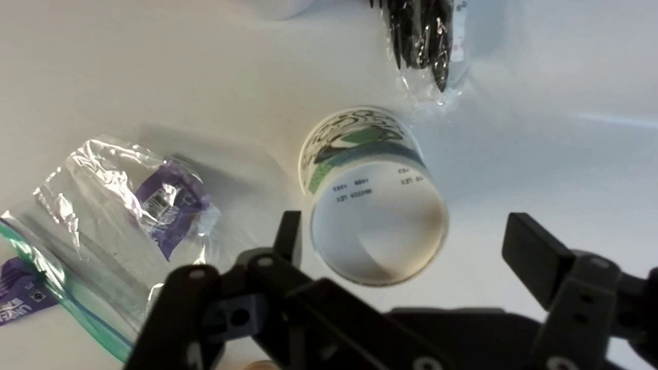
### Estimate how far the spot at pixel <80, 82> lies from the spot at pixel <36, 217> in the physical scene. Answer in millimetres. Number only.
107

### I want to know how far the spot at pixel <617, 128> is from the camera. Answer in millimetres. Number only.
273

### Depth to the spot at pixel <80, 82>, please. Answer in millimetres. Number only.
259

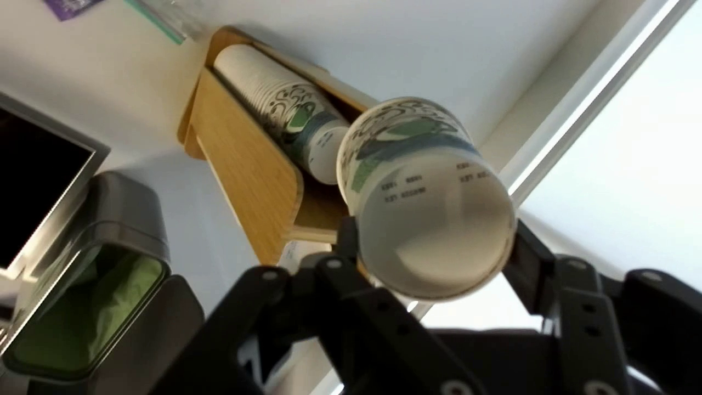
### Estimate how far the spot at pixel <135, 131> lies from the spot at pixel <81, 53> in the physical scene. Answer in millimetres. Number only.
135

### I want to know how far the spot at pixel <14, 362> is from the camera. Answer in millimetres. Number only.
524

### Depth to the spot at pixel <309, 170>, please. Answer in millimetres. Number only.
378

